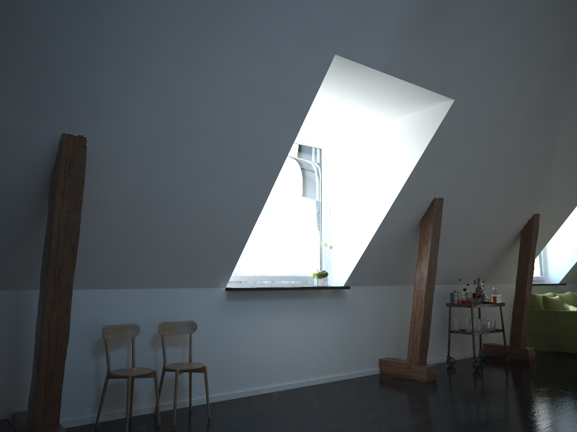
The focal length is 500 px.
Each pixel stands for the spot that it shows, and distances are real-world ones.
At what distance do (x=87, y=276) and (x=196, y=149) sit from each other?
4.01 ft

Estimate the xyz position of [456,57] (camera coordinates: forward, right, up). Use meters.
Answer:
(4.06, 1.36, 1.29)

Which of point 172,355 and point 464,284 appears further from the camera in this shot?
point 464,284

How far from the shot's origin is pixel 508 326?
7238 mm

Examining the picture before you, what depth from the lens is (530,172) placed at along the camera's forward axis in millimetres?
5740

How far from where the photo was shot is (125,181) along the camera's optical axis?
327 cm

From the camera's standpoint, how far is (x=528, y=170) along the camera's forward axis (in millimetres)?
5686

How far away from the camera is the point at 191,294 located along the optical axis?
4.16 metres

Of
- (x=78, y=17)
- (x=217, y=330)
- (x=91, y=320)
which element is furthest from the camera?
(x=217, y=330)

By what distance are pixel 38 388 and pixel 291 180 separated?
8.30m

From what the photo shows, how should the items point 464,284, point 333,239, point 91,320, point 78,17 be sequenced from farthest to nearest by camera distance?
point 464,284
point 333,239
point 91,320
point 78,17

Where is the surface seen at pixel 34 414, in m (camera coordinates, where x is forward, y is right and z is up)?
(2.89, -1.47, -1.15)

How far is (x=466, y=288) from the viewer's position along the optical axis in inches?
232

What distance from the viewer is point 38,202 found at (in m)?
3.07

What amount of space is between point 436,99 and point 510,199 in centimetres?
218

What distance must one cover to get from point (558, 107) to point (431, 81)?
1993mm

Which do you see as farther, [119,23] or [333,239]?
[333,239]

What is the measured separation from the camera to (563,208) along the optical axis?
6.74 meters

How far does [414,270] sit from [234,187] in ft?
9.44

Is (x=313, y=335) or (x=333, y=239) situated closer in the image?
(x=313, y=335)

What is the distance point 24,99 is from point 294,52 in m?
1.66

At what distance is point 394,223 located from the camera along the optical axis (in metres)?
5.03

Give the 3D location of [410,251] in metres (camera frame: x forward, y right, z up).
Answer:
(5.49, 1.34, -0.39)
